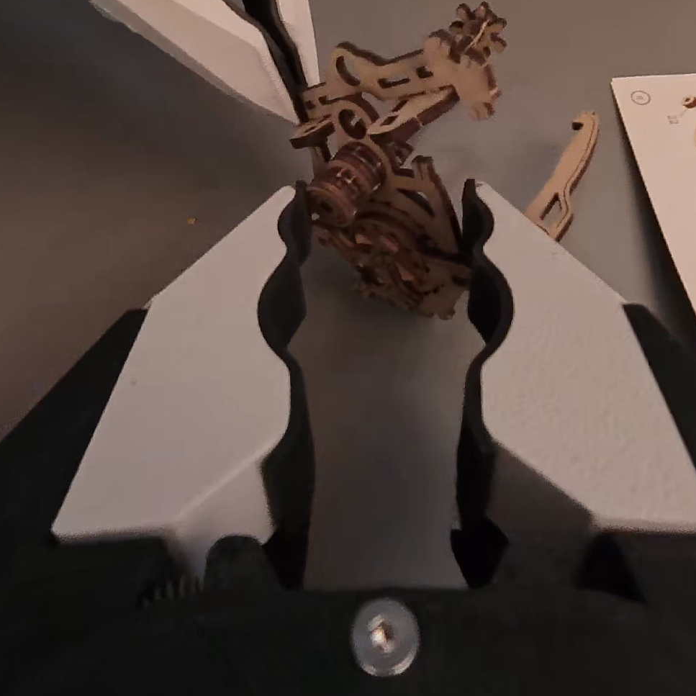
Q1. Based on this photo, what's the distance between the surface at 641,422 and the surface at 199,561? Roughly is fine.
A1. 6 centimetres

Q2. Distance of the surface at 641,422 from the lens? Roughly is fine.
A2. 7 centimetres

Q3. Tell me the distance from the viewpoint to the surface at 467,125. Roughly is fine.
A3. 19 centimetres

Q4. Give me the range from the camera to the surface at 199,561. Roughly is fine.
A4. 7 centimetres

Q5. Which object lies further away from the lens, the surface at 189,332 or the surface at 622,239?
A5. The surface at 622,239

